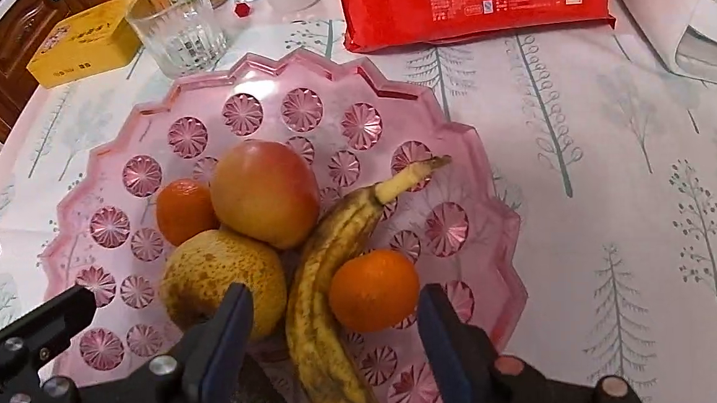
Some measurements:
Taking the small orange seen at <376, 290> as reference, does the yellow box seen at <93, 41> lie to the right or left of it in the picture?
Left
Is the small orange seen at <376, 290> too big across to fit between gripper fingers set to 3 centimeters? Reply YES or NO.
YES
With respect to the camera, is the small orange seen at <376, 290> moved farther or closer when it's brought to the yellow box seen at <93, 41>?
Farther
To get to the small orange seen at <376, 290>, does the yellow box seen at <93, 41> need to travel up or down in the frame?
Down
